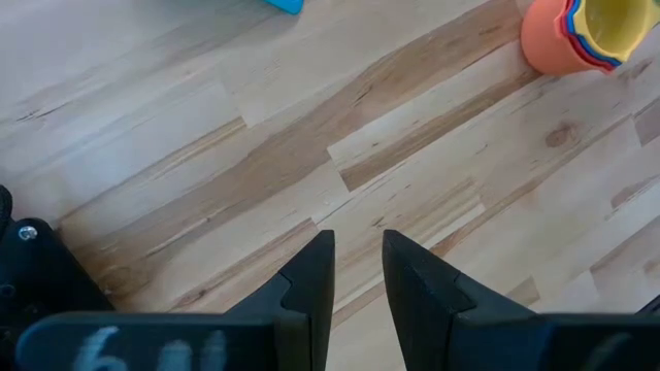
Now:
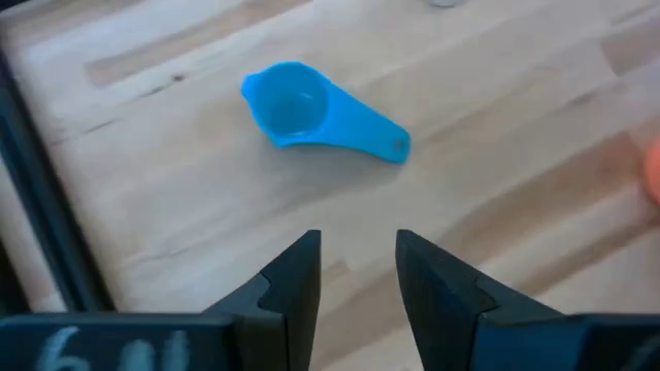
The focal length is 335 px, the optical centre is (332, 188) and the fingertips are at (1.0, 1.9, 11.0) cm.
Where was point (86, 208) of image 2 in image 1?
out of view
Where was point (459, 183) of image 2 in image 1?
[357, 37]
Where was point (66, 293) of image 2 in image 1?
out of view
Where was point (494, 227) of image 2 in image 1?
[389, 81]
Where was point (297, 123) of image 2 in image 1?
out of view
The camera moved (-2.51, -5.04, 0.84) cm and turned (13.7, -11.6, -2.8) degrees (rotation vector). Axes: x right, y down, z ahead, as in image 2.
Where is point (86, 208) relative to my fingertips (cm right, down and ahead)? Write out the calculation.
Match in image 1: out of view, so can't triangulate
Depth by eye ≈ 26.0 cm
Right of the camera ≈ -19.4 cm
Down from the camera ≈ 1.6 cm
From the fingertips = (right, down, depth) - fingertips = (-19.4, 1.6, 26.0) - (1.0, 1.9, 11.0) = (-20.4, -0.3, 15.0) cm
Between the fingers? no
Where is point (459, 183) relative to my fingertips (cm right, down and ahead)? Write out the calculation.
Match in image 1: (357, 37)
Lens distortion: small
Without the rotation = (357, 37) rotated by (-13.7, 11.6, 2.8) degrees = (428, 125)
Shift in y = 125 - 183 = -58 px
Pixels from centre = 125 - 188 = -63 px
Depth = (focal length · move down - pixels from centre · move ahead) / shift = (335 · (-5.04) - (-63) · 0.84) / (-58) = (-1688.4 - (-52.92)) / (-58) = -1635.48 / (-58) = 28.2 cm
Right of the camera = (x - centre x) · depth / focal length = (459 - 332) · 28.2 / 335 = 10.7 cm
Down from the camera = (y - centre y) · depth / focal length = (183 - 188) · 28.2 / 335 = -0.4 cm
From the fingertips = (right, down, depth) - fingertips = (10.7, -0.4, 28.2) - (1.0, 1.9, 11.0) = (9.7, -2.3, 17.2) cm
Between the fingers? no
